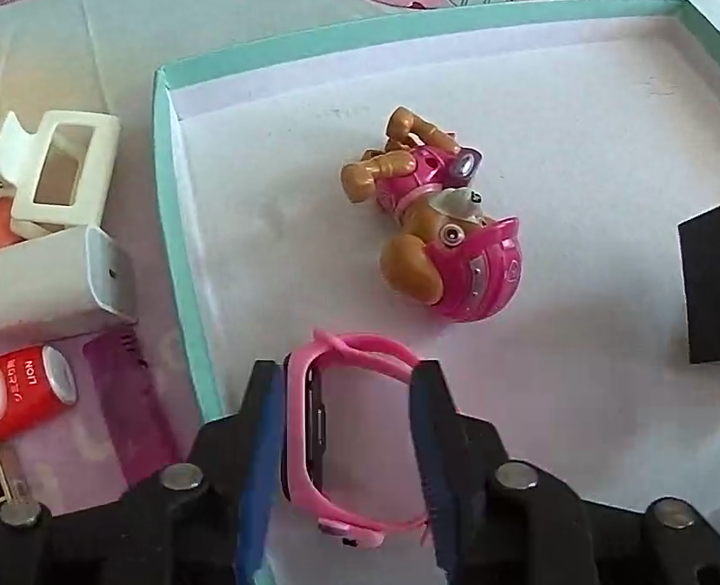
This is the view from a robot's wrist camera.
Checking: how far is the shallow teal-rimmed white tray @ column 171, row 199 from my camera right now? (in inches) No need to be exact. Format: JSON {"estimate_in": 7}
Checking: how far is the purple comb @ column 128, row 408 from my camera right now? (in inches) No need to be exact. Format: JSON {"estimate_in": 6}
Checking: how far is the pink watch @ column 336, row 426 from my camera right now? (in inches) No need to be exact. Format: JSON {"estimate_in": 6}
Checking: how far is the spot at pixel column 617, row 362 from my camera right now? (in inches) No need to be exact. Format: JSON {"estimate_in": 7}
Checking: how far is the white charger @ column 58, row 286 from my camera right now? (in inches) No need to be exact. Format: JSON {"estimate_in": 6}
